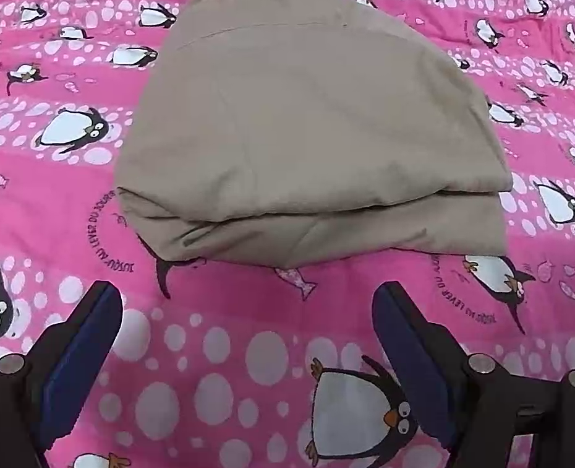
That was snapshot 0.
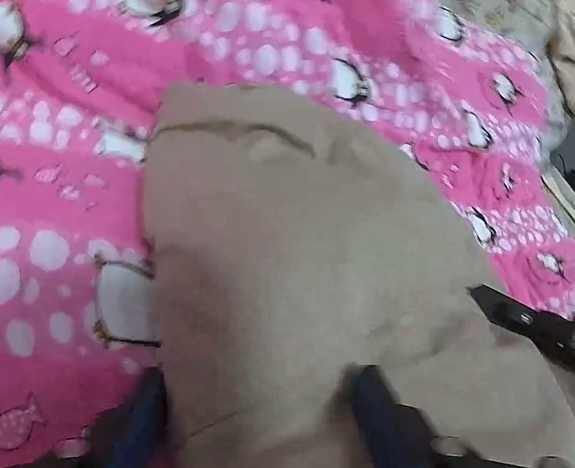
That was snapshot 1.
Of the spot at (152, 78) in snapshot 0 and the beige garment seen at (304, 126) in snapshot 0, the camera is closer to the beige garment seen at (304, 126) in snapshot 0.
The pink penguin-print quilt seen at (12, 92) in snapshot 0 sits twenty-four centimetres from the camera.
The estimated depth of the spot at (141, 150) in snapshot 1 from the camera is twenty-three centimetres.
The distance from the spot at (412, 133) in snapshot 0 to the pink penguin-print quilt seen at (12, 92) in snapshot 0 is thirty-one centimetres.
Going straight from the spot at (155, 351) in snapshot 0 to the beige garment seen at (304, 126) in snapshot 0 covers twelve centimetres.
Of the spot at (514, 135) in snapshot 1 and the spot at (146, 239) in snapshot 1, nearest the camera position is the spot at (146, 239) in snapshot 1.
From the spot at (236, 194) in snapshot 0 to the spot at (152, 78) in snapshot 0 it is eleven centimetres.
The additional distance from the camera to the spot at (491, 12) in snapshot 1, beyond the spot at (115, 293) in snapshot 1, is twenty-seven centimetres.
